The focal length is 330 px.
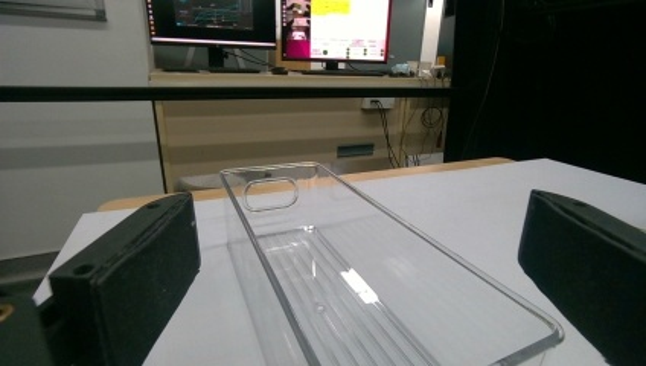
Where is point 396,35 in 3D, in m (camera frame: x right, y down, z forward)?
(0.590, -1.194, 2.679)

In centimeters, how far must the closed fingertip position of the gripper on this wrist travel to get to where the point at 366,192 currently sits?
36.3

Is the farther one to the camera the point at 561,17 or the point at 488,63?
the point at 488,63

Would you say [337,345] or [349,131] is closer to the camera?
[337,345]

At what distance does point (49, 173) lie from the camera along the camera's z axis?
1.194 meters

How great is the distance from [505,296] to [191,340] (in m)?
0.190

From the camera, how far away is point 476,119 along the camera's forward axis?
4.863ft

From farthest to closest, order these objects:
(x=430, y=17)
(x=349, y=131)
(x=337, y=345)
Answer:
(x=430, y=17), (x=349, y=131), (x=337, y=345)

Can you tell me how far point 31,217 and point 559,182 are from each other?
5.342ft

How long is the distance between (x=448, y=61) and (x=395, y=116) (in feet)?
1.950

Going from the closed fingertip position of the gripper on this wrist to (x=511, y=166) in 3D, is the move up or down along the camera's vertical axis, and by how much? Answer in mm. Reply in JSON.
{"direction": "up", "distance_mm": 37}

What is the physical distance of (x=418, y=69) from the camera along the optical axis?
1.911m

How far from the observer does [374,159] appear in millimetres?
1772

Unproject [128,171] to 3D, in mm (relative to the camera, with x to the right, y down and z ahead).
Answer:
(-773, -44, 1299)

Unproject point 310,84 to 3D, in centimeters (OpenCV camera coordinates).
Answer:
(-6.2, -42.4, 143.0)

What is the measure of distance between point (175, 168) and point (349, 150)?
826 millimetres

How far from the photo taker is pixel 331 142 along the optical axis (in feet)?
5.420

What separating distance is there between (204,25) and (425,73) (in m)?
1.184

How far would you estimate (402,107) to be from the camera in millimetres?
1726

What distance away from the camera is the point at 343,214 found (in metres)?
0.296

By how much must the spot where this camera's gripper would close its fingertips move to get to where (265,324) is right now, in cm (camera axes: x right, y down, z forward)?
(-4.4, 7.6, 8.2)

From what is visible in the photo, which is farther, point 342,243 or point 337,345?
point 342,243

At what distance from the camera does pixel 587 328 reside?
7.6 cm

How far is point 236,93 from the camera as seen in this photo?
109.2 cm

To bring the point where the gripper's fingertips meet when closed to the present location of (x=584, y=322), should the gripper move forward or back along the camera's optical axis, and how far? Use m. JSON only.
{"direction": "back", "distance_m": 0.038}

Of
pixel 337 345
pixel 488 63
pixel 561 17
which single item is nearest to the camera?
pixel 337 345

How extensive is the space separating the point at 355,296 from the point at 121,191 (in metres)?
1.344
